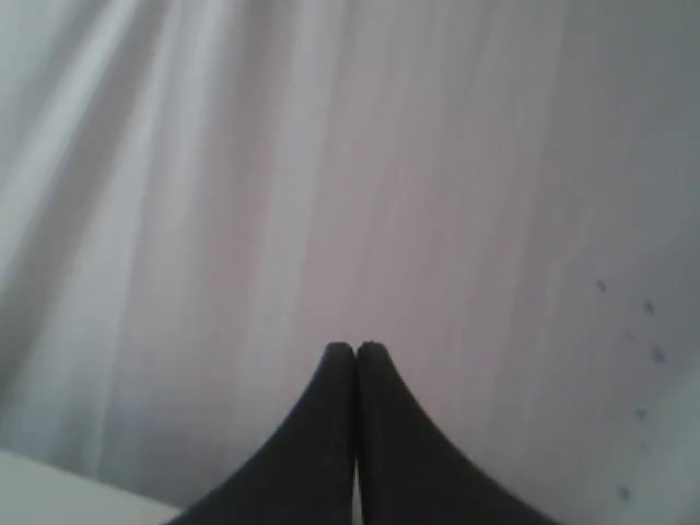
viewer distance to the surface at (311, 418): 0.08 m
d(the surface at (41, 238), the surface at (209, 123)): 0.29 m
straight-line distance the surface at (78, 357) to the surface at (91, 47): 0.41 m
